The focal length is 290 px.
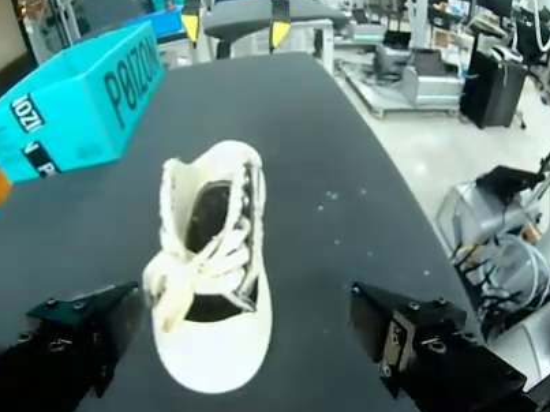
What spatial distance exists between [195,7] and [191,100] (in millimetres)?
285

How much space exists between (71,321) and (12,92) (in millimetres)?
652

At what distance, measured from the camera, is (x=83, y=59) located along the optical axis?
587 mm

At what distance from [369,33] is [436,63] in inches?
58.80

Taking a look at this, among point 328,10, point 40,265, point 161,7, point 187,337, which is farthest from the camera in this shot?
point 161,7

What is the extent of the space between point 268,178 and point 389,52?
2.229 metres

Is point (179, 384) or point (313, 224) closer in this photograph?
point (179, 384)

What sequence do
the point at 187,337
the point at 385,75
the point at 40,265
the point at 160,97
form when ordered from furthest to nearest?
the point at 385,75
the point at 160,97
the point at 40,265
the point at 187,337

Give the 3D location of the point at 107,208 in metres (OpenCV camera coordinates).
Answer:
(-0.224, 0.005, 0.341)

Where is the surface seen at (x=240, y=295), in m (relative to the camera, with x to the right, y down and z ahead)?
(-0.023, 0.063, 0.196)

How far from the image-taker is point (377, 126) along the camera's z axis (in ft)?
5.744

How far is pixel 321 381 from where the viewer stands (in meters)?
0.200

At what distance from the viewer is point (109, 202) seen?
34.8 centimetres

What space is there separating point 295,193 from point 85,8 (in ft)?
5.932

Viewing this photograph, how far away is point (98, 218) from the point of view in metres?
0.328

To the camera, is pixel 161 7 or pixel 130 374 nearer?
pixel 130 374

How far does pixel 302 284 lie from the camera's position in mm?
263

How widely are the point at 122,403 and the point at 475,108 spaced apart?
241.1 centimetres

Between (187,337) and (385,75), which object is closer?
(187,337)

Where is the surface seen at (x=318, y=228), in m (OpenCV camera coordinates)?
(0.047, 0.024, 0.307)

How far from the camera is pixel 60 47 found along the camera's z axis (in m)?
2.392

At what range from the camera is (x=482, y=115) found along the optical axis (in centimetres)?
166.7

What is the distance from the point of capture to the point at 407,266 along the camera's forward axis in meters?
0.268
